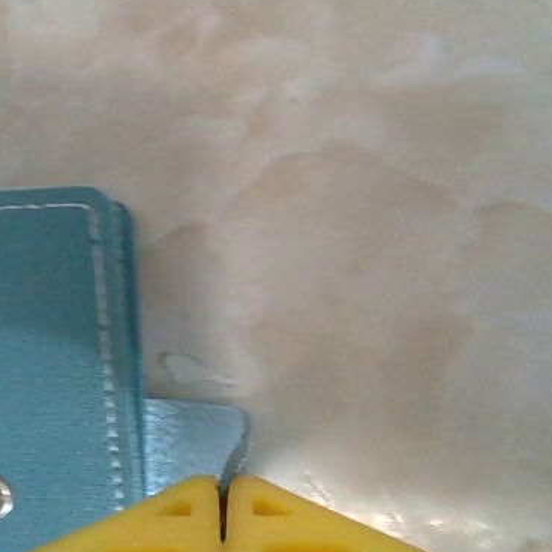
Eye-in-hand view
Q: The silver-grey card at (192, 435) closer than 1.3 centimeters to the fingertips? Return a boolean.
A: false
